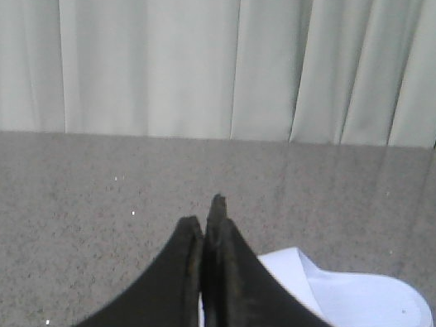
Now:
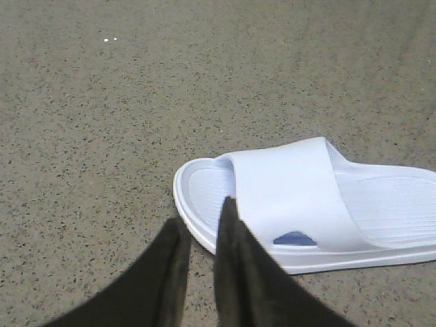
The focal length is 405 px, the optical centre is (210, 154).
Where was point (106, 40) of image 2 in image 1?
[116, 178]
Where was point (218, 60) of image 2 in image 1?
[209, 193]
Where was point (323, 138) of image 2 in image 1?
[296, 248]
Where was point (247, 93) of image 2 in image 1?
[235, 218]
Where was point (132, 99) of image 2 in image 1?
[136, 224]
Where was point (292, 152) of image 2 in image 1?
[270, 258]
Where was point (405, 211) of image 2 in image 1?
[372, 311]
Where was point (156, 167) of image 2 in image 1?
hidden
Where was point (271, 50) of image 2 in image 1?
[254, 185]
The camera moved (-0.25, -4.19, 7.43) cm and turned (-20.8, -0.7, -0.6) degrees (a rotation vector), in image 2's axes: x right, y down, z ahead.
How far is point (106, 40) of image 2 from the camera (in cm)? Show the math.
In image 1: (116, 178)
Lens distortion: small
Without the rotation = (116, 178) rotated by (20.8, 0.7, 0.6) degrees = (118, 26)
Parallax in y = 26 − 40 = -14 px
Pixels from centre = 26 − 154 = -128 px
Depth = (focal length × move down − pixels from centre × move ahead) / parallax = (405 × (-4.19) − (-128) × 7.43) / (-14) = (-1696.95 − (-951.04)) / (-14) = -745.91 / (-14) = 53.3 cm
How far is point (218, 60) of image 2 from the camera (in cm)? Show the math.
In image 1: (209, 193)
Lens distortion: small
Without the rotation = (209, 193) rotated by (20.8, 0.7, 0.6) degrees = (214, 43)
Parallax in y = 43 − 60 = -17 px
Pixels from centre = 43 − 154 = -111 px
Depth = (focal length × move down − pixels from centre × move ahead) / parallax = (405 × (-4.19) − (-111) × 7.43) / (-17) = (-1696.95 − (-824.73)) / (-17) = -872.22 / (-17) = 51.3 cm
